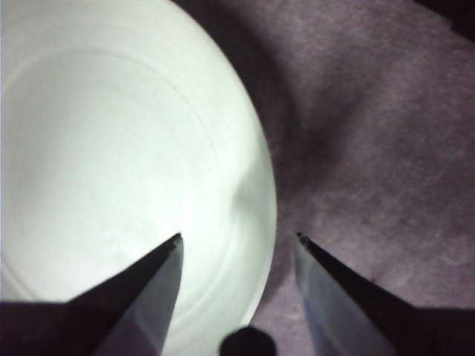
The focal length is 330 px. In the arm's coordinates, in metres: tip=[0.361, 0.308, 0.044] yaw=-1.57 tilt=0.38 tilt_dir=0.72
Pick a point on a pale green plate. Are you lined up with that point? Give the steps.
Pale green plate: pixel (112, 148)
Where the gripper would land: (252, 231)
Gap right in the picture ≈ -0.075 m
Gap up in the picture ≈ 0.035 m
Picture right, in the arm's axes = (cos(yaw), sin(yaw)) = (cos(-1.57), sin(-1.57)) = (0.001, -1.000)
Picture up, in the arm's axes = (-sin(yaw), cos(yaw)) = (1.000, 0.001)
Move = gap right × picture right + gap up × picture up = -0.075 × (0.001, -1.000) + 0.035 × (1.000, 0.001) = (0.035, 0.075) m
Goal = tip + move = (0.361, 0.308) + (0.035, 0.075) = (0.396, 0.383) m
Length of the move = √(0.035² + 0.075²) = 0.083 m
Lined up (within 0.02 m)? 0.083 ≥ 0.02, so no
